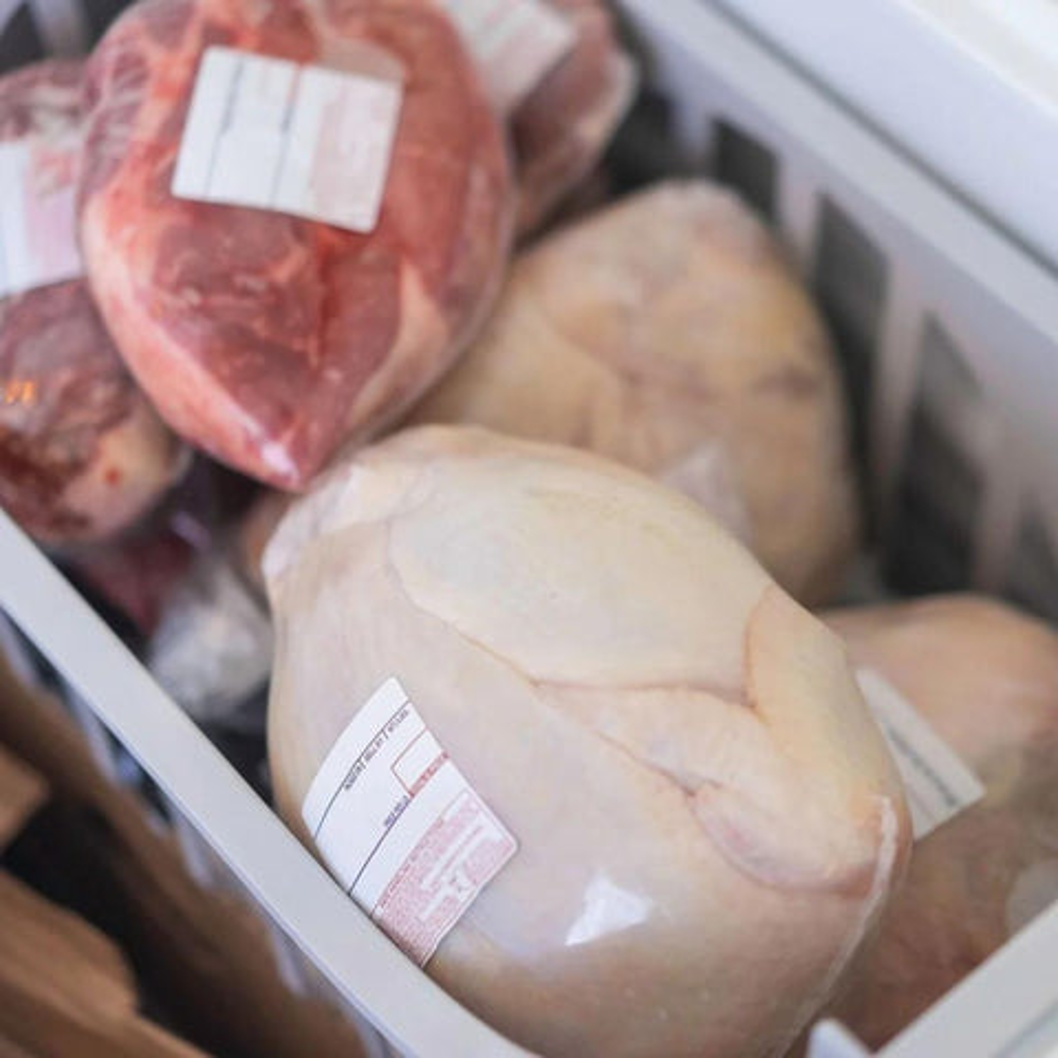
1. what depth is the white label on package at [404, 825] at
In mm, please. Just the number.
872
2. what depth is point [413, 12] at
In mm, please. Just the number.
1042
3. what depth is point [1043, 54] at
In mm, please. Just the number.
973
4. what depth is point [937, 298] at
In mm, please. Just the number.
1052
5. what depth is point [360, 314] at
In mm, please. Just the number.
988
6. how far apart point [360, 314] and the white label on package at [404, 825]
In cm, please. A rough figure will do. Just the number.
20
